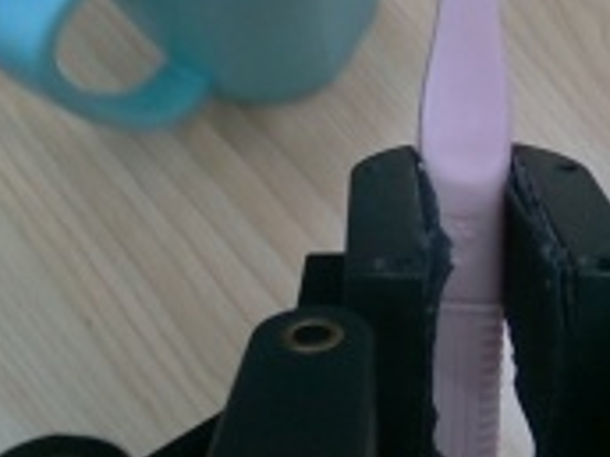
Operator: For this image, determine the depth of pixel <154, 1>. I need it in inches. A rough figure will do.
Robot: Roughly 7 inches from the viewpoint.
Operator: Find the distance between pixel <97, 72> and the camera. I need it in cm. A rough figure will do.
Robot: About 26 centimeters from the camera.
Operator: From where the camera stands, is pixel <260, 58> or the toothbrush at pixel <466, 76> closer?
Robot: The toothbrush at pixel <466, 76>, I think.
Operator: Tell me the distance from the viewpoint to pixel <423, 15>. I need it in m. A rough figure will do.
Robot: Maybe 0.24 meters.
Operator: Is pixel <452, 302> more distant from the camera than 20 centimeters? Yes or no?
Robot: No.
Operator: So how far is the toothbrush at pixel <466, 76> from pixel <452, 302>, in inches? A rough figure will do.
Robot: The distance is about 1 inch.
